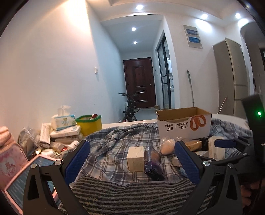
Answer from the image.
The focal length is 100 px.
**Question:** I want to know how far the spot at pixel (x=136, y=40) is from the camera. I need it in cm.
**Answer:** The depth is 263.2 cm.

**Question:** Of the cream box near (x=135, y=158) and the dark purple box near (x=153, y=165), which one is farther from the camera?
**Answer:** The more distant is the cream box.

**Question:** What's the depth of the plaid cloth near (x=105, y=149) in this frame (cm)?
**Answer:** 33.1 cm from the camera.

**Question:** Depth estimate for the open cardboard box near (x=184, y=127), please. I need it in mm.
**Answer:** It's roughly 324 mm from the lens.

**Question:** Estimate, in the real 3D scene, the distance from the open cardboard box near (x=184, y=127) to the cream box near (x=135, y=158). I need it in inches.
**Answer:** ~8.2 in

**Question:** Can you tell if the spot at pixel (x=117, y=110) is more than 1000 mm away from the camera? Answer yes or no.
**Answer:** Yes

